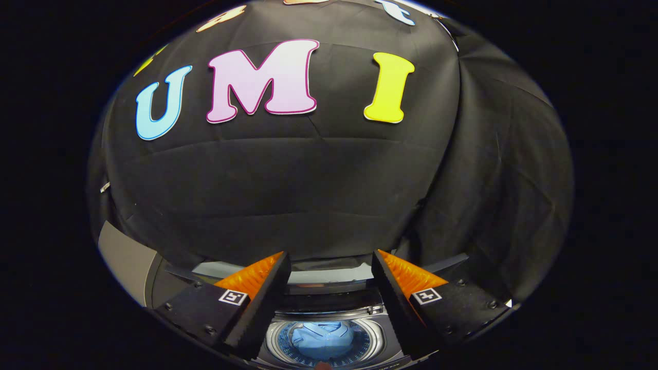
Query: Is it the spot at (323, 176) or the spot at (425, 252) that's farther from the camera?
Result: spot at (425, 252)
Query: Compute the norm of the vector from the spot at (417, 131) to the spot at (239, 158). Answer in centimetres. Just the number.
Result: 63.6
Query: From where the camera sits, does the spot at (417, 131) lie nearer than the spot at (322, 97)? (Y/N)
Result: N
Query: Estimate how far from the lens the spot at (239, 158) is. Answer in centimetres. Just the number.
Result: 48.9
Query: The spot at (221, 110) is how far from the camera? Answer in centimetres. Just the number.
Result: 37.7
